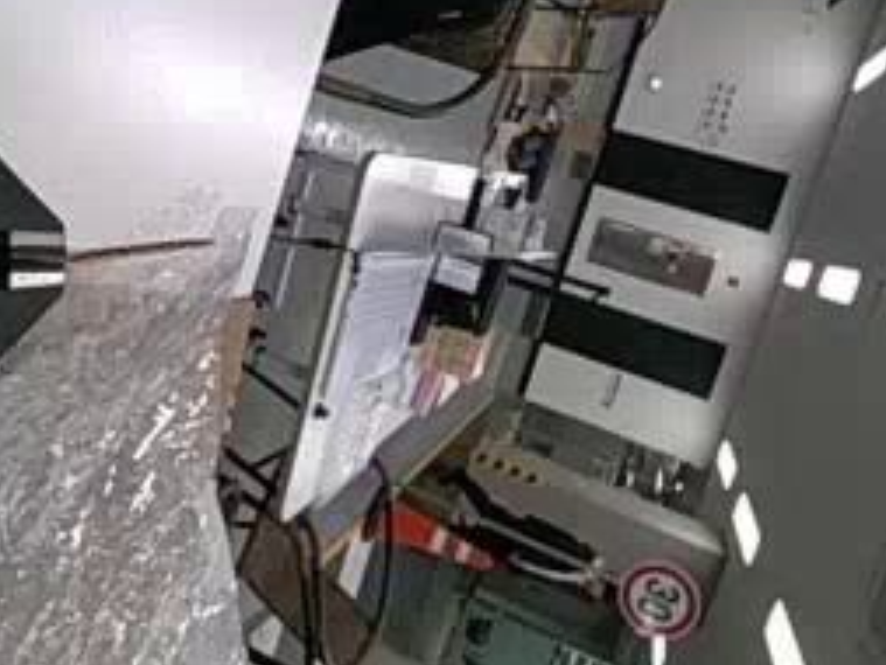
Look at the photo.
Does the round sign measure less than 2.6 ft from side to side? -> Yes
